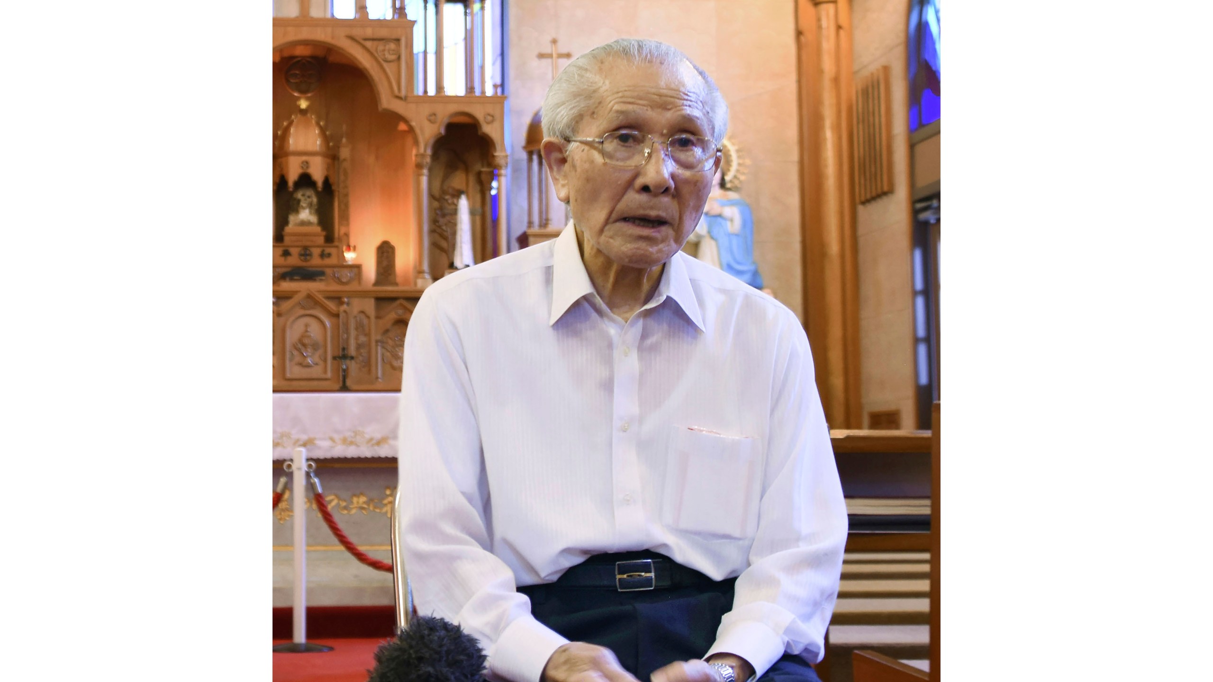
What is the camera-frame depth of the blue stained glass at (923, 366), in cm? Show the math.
Opposite edges: (922, 341), (923, 385)
Actual size parallel to the image plane ≈ 31.5 cm
Size in the image = sqrt((923 - 922)^2 + (385 - 341)^2) = 44 px
Focal length ≈ 1090 px
Distance = focal length * actual size / size in the image = 1090 * 31.5 / 44 = 780.3 cm
